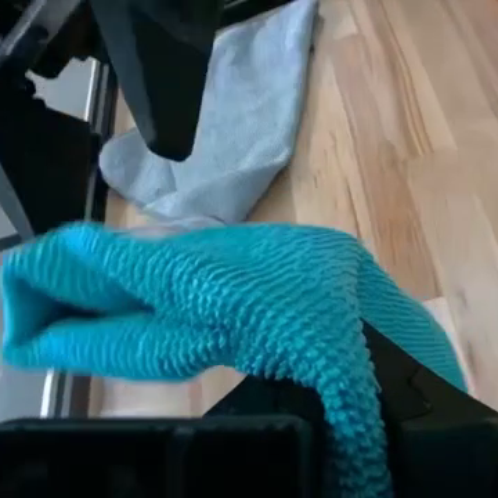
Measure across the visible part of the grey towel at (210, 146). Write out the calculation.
Real size ~ 22.6 cm
Endpoints: (144, 212), (311, 48)
Apparent size = sqrt((311 - 144)**2 + (212 - 48)**2) = 234 px
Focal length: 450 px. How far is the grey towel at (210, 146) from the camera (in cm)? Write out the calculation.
Distance = focal length * real size / apparent size = 450 * 22.6 / 234 = 43.5 cm
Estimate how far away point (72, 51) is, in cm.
17.5
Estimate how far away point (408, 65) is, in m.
0.399
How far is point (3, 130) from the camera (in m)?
0.154
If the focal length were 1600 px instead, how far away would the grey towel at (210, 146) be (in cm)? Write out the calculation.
Distance = focal length * real size / apparent size = 1600 * 22.6 / 234 = 154.5 cm
